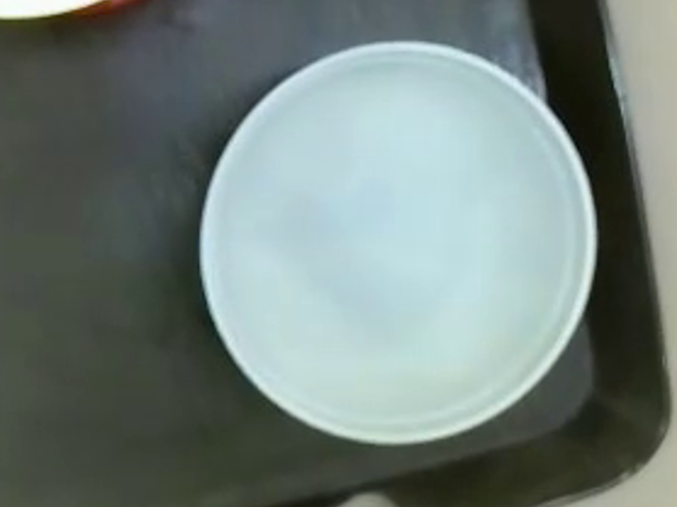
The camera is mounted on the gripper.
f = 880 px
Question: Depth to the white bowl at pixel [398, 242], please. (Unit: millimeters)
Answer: It's roughly 278 millimeters from the lens.

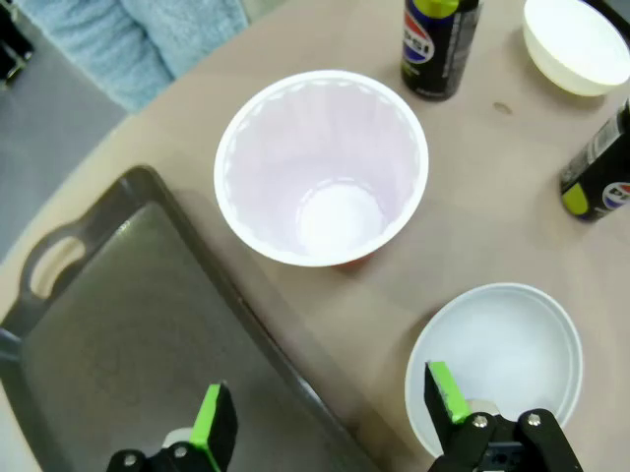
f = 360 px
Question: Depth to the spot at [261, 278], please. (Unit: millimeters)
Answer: It's roughly 250 millimeters from the lens.

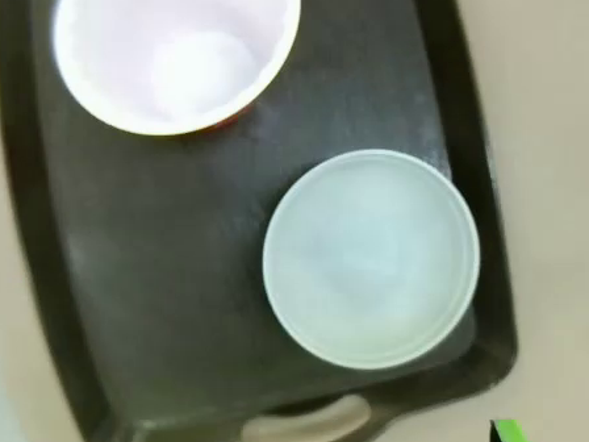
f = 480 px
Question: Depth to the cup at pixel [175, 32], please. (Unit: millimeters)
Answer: It's roughly 250 millimeters from the lens.

